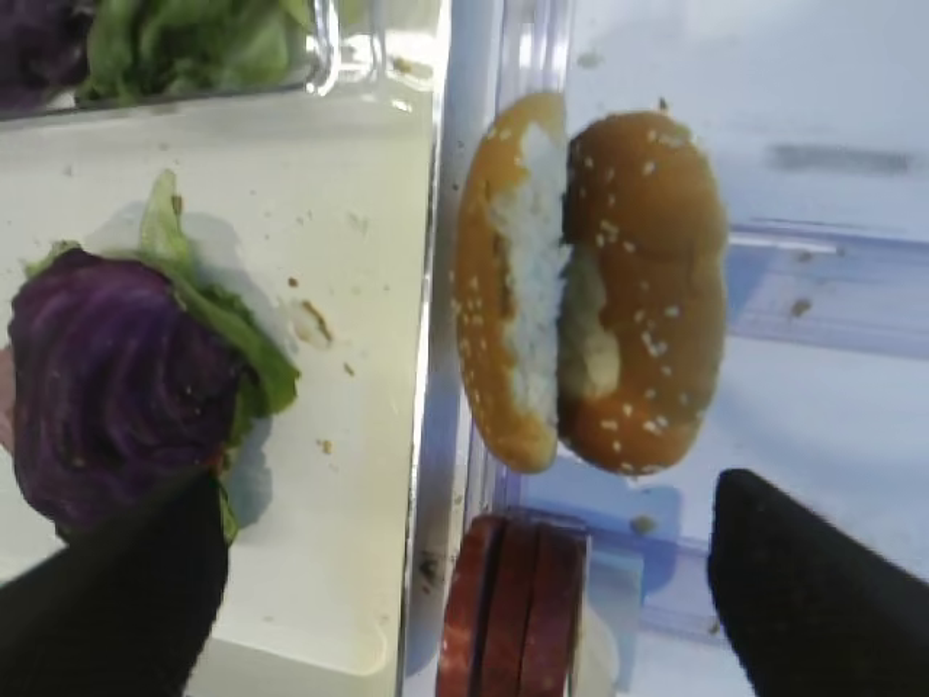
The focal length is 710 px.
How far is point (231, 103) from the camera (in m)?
0.248
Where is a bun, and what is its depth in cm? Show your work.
Location: (646, 228)
Endpoints: (638, 474), (648, 113)
Size in pixels = √((648 − 638)² + (474 − 113)²) = 361 px
Physical size ≈ 8.3 cm
Distance from the camera = focal length × physical size ÷ size in pixels = 710 × 8.3 ÷ 361 = 16.3 cm
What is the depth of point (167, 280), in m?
0.234
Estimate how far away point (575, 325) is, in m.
0.160
